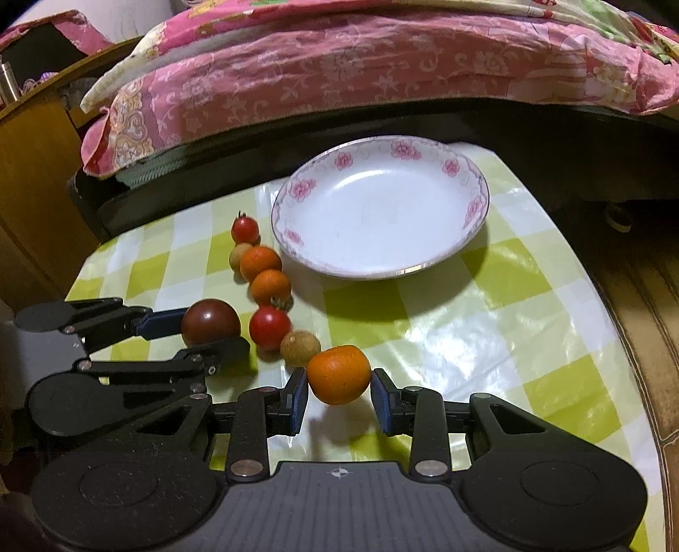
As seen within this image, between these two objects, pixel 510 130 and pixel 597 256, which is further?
pixel 597 256

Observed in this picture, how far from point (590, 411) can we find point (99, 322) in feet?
0.99

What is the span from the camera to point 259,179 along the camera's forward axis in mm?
346

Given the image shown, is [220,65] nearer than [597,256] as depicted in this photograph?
Yes

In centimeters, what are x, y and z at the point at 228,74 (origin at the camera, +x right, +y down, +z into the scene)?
(-12.3, -24.4, 26.4)

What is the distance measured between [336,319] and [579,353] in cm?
17.4

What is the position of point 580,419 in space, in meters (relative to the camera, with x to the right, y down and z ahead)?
(0.144, 0.073, 0.139)

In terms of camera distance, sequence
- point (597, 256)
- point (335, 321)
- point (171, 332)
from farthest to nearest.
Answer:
point (597, 256) > point (335, 321) > point (171, 332)

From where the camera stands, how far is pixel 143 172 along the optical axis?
1.130 feet

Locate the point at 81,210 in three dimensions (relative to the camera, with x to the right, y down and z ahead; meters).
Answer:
(-0.379, -0.128, 0.328)

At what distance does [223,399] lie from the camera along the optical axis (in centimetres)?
20.5

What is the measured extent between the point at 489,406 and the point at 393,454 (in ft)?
0.33

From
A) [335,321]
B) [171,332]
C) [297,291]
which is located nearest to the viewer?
[171,332]

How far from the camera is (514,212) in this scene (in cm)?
24.4

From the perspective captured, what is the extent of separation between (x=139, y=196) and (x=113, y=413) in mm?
361

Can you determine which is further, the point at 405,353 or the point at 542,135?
the point at 542,135

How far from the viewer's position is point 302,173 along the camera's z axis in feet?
0.95

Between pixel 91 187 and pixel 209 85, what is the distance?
9.35 inches

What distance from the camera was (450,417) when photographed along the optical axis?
88mm

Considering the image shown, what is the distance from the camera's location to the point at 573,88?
0.24m

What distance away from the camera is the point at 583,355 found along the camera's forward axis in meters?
0.16

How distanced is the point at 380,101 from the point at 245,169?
0.563ft

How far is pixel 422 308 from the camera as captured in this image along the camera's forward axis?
0.707ft
